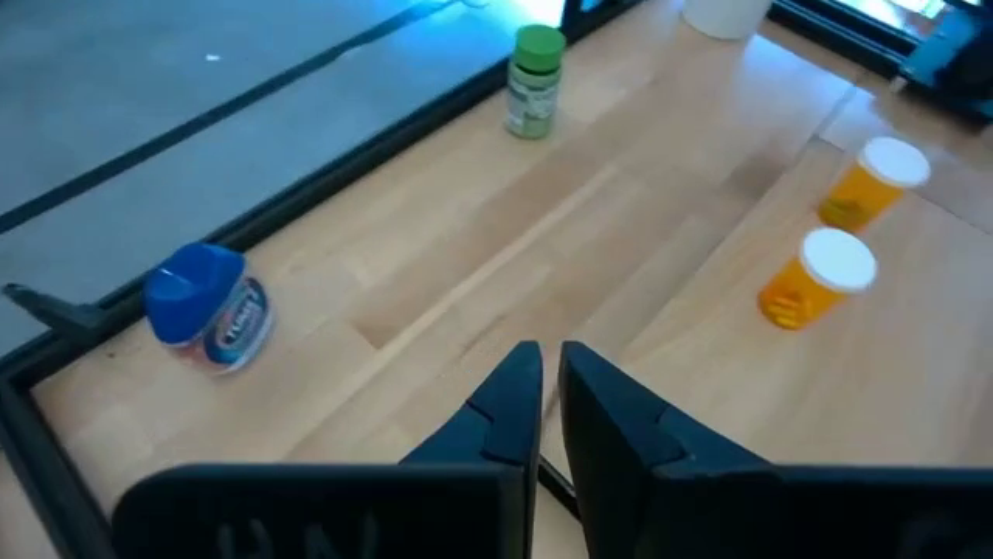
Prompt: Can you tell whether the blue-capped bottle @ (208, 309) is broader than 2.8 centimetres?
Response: Yep

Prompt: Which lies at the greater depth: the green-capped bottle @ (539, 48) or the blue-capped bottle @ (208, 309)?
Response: The green-capped bottle

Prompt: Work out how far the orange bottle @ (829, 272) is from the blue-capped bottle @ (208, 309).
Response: 38.0 centimetres

